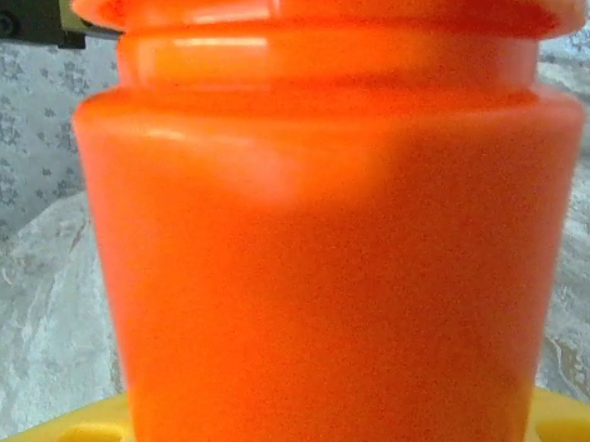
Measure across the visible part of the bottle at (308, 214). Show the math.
Actual size: about 5.0 cm
Endpoints: (92, 214), (564, 214)
Size in the image = 564 - 92 = 472 px
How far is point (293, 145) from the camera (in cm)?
3.9
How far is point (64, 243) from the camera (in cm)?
58.6
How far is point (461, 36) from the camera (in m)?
0.044
